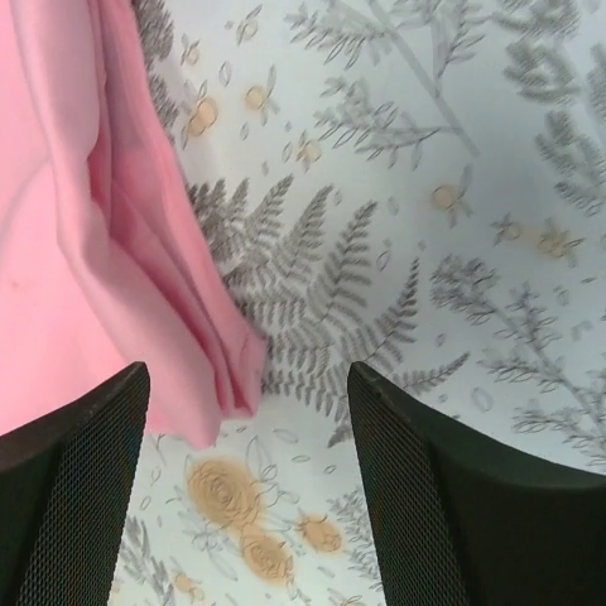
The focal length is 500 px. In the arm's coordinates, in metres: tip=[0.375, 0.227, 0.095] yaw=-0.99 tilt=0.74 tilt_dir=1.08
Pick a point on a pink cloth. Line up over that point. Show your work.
Pink cloth: pixel (11, 160)
Spot straight below the gripper: (322, 312)
Offset right in the picture ≈ -0.147 m
Offset up in the picture ≈ 0.067 m
Picture right, in the arm's axes = (cos(yaw), sin(yaw)) = (cos(-0.99), sin(-0.99)) = (0.549, -0.836)
Picture up, in the arm's axes = (-sin(yaw), cos(yaw)) = (0.836, 0.549)
Move = offset right × picture right + offset up × picture up = -0.147 × (0.549, -0.836) + 0.067 × (0.836, 0.549) = (-0.025, 0.160) m
New position = tip + move = (0.375, 0.227) + (-0.025, 0.160) = (0.350, 0.387) m
Length of the move = √((-0.025)² + 0.160²) = 0.162 m
Lined up before the move (within 0.02 m)? 0.162 ≥ 0.02, so no
